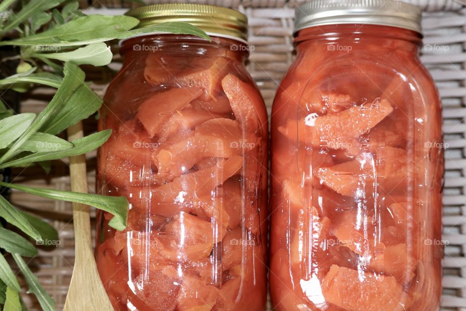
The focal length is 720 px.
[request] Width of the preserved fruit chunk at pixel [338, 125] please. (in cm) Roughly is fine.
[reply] That'd be about 2 cm.
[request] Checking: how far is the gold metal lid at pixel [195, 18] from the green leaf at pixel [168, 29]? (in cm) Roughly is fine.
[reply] About 4 cm.
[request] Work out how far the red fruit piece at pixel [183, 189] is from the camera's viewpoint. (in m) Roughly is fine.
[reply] The depth is 0.41 m.
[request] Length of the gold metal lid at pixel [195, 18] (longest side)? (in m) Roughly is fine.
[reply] It measures roughly 0.07 m.
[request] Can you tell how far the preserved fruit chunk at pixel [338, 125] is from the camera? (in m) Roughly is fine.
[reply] 0.41 m.
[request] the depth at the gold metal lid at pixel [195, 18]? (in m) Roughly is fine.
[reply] The camera is 0.42 m from the gold metal lid at pixel [195, 18].
